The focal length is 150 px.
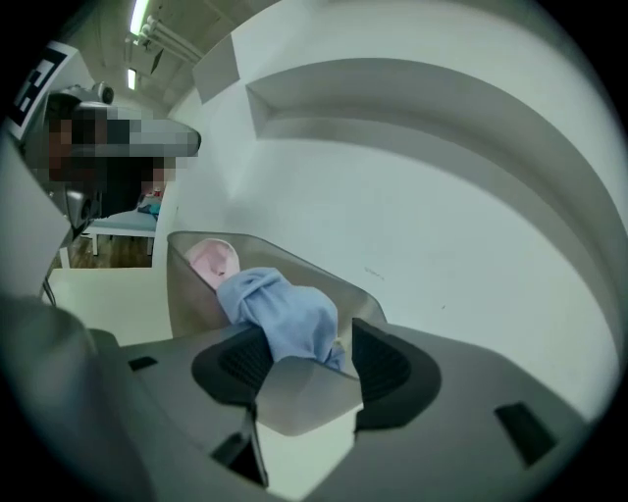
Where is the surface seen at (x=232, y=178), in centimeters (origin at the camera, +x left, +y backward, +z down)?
(31.2, -49.4, -27.1)

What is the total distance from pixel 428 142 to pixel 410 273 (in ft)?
1.037

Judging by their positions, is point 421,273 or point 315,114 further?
point 315,114

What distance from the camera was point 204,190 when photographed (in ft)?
1.400

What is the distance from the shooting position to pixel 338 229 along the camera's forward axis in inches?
13.82

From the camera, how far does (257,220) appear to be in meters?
0.461

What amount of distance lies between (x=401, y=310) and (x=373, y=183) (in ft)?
0.963

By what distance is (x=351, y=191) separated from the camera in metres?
0.339

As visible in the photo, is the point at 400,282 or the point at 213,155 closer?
the point at 400,282

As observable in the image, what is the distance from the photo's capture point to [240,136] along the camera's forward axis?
0.437 m

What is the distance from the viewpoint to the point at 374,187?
12.45 inches

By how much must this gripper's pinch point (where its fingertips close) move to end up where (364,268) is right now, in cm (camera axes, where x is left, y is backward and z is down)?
(-12.1, -21.6, -1.2)

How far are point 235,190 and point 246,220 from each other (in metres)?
0.152

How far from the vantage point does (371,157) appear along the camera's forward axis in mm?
318

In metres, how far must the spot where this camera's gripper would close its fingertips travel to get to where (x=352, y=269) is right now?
0.247

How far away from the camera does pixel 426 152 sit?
0.859 ft

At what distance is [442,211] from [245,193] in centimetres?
58.5

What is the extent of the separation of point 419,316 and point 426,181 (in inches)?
11.65

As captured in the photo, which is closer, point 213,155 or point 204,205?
point 213,155

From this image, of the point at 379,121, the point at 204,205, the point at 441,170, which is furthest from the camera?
the point at 204,205

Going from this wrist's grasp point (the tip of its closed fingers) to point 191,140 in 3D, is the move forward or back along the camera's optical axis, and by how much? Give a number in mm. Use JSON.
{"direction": "back", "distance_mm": 24}

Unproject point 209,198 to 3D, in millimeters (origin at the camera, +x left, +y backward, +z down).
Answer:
(375, -455, -185)

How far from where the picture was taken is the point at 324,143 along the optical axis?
37.1cm

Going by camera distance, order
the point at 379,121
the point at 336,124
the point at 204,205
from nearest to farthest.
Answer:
the point at 379,121 < the point at 336,124 < the point at 204,205

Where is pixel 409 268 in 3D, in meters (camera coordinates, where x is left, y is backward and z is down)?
(-0.203, -0.283, 0.039)

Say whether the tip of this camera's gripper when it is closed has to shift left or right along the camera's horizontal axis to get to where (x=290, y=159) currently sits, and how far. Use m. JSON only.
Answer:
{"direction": "left", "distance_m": 0.064}

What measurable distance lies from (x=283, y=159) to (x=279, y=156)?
0.080 feet
